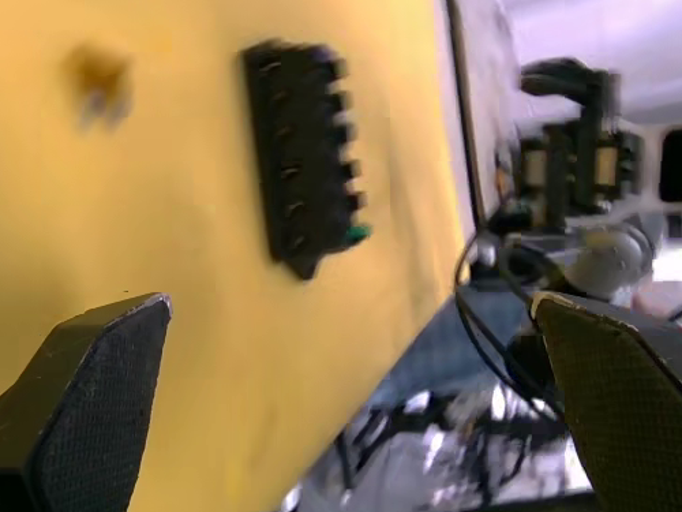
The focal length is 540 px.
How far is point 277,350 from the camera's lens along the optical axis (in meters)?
0.220

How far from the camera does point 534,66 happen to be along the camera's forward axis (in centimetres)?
31.7

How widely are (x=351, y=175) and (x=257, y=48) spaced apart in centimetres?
6.7

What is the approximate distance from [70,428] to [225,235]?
0.136 meters

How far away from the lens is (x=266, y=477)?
0.204 metres

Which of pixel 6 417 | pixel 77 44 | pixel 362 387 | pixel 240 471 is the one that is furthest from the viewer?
pixel 362 387

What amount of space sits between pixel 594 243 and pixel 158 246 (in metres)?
0.292

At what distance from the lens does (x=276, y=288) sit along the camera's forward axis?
223 mm

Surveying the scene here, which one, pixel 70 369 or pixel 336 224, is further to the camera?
pixel 336 224

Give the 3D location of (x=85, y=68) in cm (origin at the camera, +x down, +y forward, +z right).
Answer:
(-5.3, 14.6, -7.2)

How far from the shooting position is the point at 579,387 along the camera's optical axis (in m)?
0.091

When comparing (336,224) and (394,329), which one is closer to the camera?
(336,224)

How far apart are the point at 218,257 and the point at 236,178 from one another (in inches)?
1.36

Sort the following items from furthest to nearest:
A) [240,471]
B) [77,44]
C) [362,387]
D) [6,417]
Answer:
1. [362,387]
2. [240,471]
3. [77,44]
4. [6,417]

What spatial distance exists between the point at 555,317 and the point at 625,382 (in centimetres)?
2.3

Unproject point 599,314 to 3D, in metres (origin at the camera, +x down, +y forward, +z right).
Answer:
(0.009, 0.086, 0.040)

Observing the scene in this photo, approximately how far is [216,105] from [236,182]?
2.9 centimetres

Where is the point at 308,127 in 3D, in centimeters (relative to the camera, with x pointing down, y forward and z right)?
(-5.4, 22.4, -1.4)

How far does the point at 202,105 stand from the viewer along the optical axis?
191 mm

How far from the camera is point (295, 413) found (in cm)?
22.9

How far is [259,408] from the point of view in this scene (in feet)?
0.670

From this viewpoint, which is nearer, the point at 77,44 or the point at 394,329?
the point at 77,44

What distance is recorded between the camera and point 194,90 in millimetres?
188
